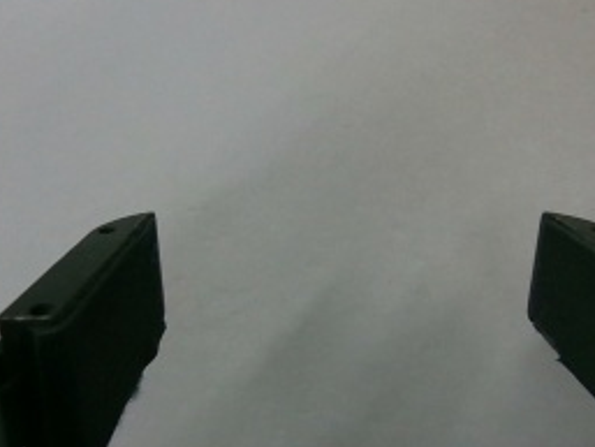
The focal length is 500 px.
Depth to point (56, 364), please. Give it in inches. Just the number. 2.6
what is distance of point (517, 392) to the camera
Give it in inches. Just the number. 4.7
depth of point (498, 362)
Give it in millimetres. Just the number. 124
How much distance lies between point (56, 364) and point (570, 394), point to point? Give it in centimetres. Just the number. 11.1
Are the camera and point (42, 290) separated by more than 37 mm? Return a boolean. true
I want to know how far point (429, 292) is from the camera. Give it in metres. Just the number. 0.135
